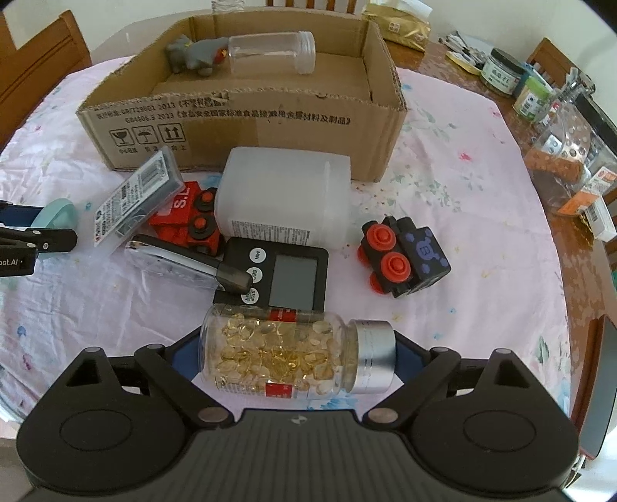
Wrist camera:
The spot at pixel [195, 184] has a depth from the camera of 0.183 m.
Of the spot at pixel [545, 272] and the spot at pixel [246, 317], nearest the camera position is the spot at pixel [246, 317].
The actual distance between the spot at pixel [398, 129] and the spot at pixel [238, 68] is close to 0.197 m.
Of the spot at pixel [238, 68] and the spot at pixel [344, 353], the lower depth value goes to the spot at pixel [344, 353].
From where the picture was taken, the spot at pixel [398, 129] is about 0.168 m away.
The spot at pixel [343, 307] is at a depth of 0.183 m.
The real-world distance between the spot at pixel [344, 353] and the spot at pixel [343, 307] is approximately 0.068 m.
